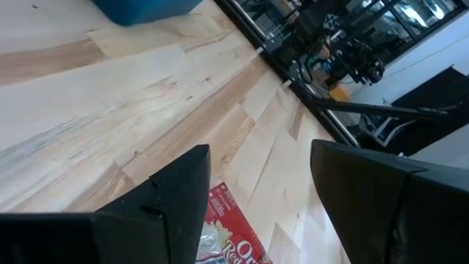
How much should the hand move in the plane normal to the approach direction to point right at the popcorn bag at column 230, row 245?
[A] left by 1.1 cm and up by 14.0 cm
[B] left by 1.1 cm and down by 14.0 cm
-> [B]
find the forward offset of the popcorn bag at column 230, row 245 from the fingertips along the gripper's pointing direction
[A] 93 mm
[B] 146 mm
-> [A]
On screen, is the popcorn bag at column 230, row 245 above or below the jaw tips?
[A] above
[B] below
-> [B]
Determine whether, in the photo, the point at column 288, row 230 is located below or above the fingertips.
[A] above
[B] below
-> [B]
